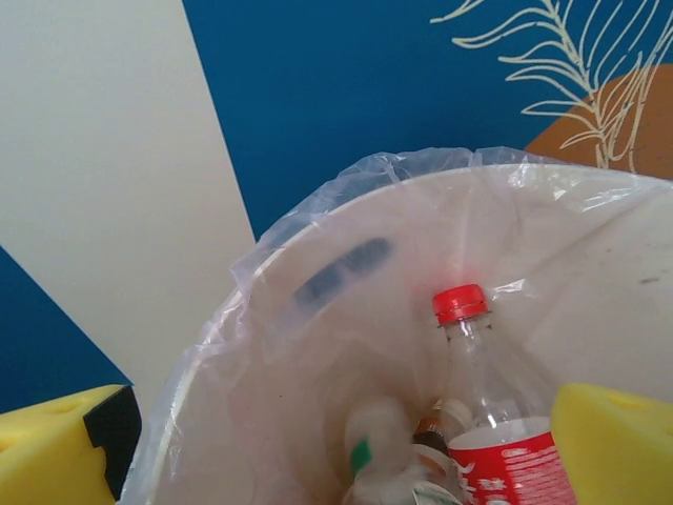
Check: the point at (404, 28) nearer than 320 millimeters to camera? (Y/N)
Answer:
Y
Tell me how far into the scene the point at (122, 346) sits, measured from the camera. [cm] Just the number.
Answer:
28.1
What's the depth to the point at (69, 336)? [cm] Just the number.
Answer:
26.4
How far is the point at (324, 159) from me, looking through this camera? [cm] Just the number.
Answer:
21.3
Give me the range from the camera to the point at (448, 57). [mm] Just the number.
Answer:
189
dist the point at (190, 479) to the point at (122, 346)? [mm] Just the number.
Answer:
187
